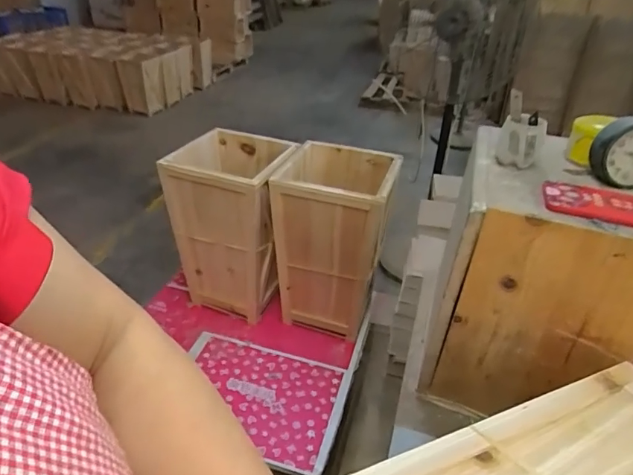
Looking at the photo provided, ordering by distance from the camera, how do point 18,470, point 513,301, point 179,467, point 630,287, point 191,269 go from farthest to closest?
point 191,269
point 513,301
point 630,287
point 179,467
point 18,470

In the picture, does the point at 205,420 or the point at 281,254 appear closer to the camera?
the point at 205,420

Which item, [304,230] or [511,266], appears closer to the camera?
[511,266]

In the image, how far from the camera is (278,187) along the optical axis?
958 mm

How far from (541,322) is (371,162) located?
62.2 cm

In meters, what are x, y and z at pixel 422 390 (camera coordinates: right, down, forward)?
(0.180, 0.260, 0.760)

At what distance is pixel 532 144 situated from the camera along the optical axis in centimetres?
65.4

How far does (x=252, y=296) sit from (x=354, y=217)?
37.5 cm

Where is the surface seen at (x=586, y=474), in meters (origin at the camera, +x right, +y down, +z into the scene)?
(0.254, 0.223, 0.421)

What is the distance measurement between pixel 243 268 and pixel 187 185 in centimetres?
24.3

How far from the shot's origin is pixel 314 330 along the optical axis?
3.886ft

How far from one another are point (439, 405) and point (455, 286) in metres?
0.24

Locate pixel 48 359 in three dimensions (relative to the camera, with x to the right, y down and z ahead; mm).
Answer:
(-107, 49, 177)

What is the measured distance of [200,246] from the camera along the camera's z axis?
1128 mm

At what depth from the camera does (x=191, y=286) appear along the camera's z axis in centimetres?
121.9

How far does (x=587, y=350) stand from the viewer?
0.60m

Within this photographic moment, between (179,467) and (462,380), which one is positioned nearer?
(179,467)

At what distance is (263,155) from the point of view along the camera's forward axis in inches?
46.79

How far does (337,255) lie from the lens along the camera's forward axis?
1014 mm

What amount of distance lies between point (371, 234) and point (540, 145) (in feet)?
1.29

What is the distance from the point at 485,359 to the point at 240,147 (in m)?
0.80

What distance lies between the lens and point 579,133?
666 mm

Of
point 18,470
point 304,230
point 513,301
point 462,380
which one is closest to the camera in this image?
point 18,470
